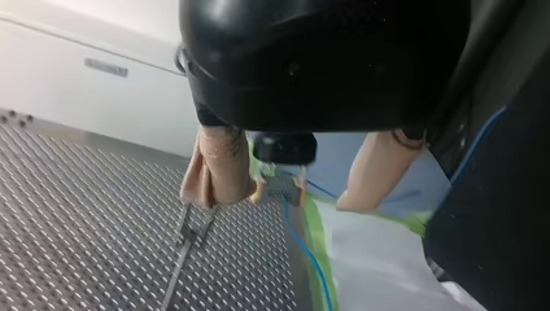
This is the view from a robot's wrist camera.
How distant is the spot at pixel 148,26 from the spot at pixel 356,215? Answer in m. Reply in plain English.
Measured point to point, the spot at pixel 356,215 and the spot at pixel 148,26 are 0.883 metres apart.

Can you measure the spot at pixel 179,105 to the connector near 282,191? Answer in m. Reply in plain English.
In the real scene, the spot at pixel 179,105 and the connector near 282,191 are separated by 0.775 metres, point to point.

Is the spot at pixel 148,26 further back in the scene than the spot at pixel 180,226?
Yes.

From where this photo was taken, how far away is the connector near 282,191? Answer in m. Reply in plain English.
The range from the camera to the connector near 282,191 is 0.445 metres.

between the spot at pixel 356,215 and the spot at pixel 179,105 which is further from camera
Reply in plain English.
Between the spot at pixel 356,215 and the spot at pixel 179,105, the one lying at greater depth is the spot at pixel 179,105.

